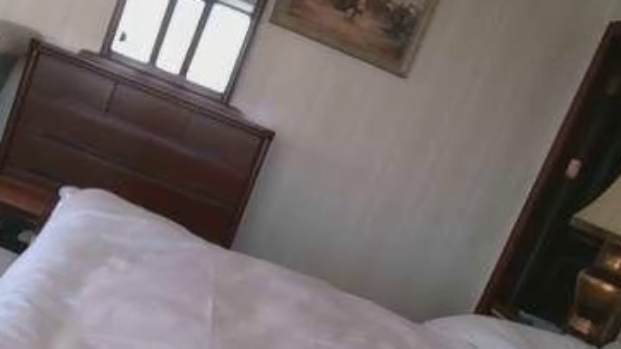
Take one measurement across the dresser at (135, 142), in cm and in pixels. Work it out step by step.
Physical size ≈ 111.0 cm
Edge pixels: (15, 103), (254, 181)
Size in the image = sqrt((254 - 15)^2 + (181 - 103)^2) = 251 px
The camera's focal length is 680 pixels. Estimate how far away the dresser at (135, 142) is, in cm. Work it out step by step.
Depth = focal length * physical size / size in the image = 680 * 111.0 / 251 = 300.7 cm
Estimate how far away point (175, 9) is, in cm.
335.7
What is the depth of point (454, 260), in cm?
385.4
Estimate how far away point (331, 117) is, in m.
3.595
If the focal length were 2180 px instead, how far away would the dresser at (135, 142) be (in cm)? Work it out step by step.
Depth = focal length * physical size / size in the image = 2180 * 111.0 / 251 = 964.1 cm
